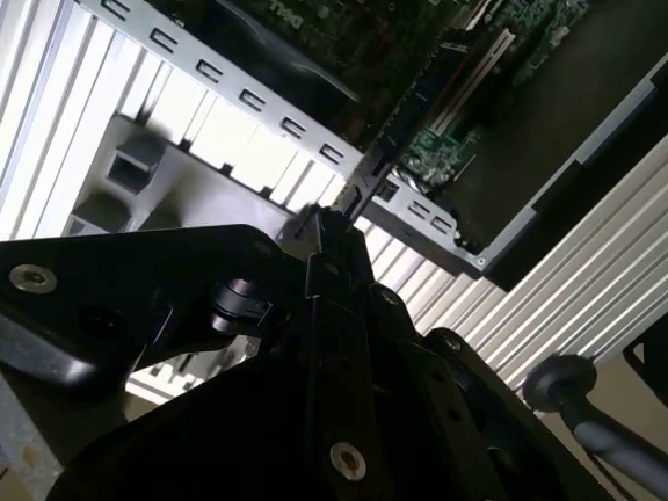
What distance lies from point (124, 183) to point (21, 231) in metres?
0.142

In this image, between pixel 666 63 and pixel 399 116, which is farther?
pixel 666 63

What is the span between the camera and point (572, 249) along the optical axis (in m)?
0.444

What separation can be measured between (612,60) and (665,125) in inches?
2.52

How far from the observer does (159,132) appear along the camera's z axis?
14.86 inches

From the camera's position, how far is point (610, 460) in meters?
0.455

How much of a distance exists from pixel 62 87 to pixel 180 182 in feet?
0.379

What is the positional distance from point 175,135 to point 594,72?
0.999ft

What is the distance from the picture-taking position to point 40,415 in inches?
2.37

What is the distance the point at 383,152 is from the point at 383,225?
11.9 centimetres

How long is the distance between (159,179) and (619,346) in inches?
19.95

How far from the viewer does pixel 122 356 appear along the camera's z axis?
2.59 inches

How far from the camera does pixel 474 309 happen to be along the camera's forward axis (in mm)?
470

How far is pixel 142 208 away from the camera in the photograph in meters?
0.401

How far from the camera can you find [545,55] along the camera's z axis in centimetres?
35.6

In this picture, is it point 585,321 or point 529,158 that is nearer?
point 529,158

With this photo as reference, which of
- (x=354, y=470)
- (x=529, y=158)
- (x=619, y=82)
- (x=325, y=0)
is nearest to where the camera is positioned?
(x=354, y=470)

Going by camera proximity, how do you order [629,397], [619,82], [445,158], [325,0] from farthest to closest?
[629,397] → [445,158] → [325,0] → [619,82]

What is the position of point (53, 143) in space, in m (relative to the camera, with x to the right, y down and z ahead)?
(-0.236, -0.090, 0.377)

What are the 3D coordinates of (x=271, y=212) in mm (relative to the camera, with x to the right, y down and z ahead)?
(-55, -33, 408)

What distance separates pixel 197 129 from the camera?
0.378 meters

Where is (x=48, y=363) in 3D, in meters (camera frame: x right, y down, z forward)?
(-0.040, 0.016, 0.063)

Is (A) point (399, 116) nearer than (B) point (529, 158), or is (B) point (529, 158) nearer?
(A) point (399, 116)
